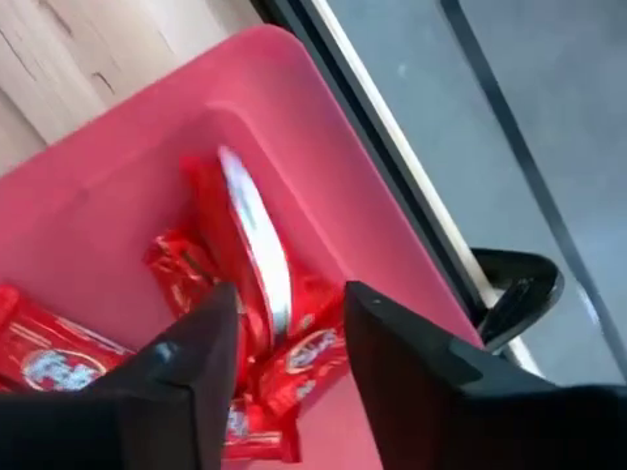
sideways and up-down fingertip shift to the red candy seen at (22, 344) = left: 4.4 inches and down: 2.1 inches
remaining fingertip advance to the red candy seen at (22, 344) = 2.2 inches
